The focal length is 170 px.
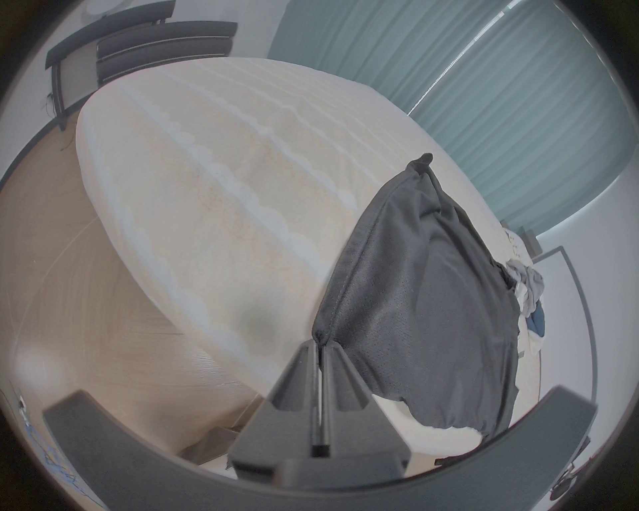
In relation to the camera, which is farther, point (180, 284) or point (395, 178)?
point (395, 178)

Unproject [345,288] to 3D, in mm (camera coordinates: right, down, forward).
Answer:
(18, 22, 112)

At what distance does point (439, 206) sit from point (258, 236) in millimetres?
269

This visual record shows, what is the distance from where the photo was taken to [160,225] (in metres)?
0.083

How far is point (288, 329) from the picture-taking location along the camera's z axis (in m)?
0.094

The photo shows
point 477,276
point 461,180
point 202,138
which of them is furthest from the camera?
point 461,180

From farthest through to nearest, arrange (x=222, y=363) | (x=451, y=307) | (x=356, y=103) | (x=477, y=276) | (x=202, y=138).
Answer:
(x=356, y=103)
(x=477, y=276)
(x=451, y=307)
(x=202, y=138)
(x=222, y=363)

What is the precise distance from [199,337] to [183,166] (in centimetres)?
12.0

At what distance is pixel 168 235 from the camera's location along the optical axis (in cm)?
8.4

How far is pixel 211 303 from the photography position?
0.274 feet

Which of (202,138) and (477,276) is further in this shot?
(477,276)

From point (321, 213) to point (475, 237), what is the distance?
381 mm

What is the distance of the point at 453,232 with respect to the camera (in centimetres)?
22.3

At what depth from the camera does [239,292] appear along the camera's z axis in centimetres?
9.1

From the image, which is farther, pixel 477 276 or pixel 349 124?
pixel 349 124

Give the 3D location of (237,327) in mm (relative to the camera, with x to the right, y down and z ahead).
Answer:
(-44, 40, 85)

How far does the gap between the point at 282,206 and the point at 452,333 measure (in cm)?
20.3

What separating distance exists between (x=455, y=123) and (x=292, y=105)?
156.2 centimetres

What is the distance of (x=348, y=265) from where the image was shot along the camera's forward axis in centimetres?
12.1

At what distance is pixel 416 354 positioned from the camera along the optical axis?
11.3 centimetres

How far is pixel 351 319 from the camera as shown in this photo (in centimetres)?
10.5

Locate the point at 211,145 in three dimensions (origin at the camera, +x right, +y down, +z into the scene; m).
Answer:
(-0.091, -0.094, 0.118)

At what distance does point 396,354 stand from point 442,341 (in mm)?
72
